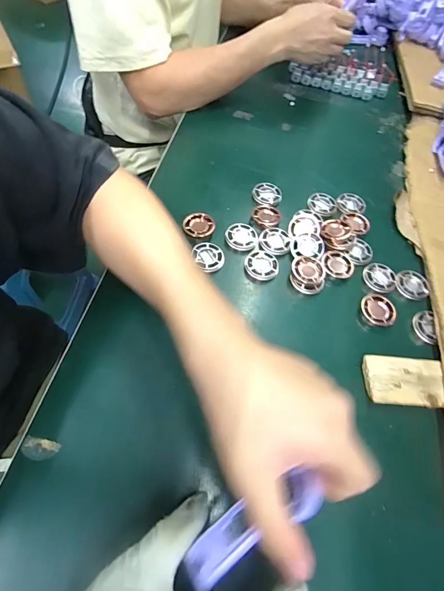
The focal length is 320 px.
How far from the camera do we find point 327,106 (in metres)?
0.601

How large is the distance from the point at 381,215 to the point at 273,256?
0.204 meters

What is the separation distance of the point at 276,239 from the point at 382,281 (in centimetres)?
13.8

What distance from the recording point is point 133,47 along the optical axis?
459 mm

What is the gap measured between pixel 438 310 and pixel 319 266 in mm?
141

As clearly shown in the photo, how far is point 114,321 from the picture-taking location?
0.325 meters

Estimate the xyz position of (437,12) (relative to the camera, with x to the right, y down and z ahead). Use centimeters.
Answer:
(46.6, -61.1, 69.1)

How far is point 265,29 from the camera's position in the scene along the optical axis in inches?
19.99

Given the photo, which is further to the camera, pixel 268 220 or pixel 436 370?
pixel 268 220

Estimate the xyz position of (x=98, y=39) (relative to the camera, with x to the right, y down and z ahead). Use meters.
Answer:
(-0.173, -0.358, 0.448)

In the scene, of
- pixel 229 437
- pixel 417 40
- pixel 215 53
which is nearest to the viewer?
pixel 229 437

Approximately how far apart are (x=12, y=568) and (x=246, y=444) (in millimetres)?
218

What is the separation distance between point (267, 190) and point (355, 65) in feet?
1.404

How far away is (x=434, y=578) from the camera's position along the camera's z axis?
0.255 meters

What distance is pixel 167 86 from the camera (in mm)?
496

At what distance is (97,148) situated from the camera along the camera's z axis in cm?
29.6

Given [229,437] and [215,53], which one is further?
[215,53]

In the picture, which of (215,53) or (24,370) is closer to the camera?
(24,370)

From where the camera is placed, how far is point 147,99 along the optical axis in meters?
0.514

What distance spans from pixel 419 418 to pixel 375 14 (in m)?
0.899

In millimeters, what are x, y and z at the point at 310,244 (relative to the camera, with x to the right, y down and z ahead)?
(109, -62, 395)

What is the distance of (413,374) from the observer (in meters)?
0.326

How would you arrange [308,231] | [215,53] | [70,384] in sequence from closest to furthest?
1. [70,384]
2. [308,231]
3. [215,53]
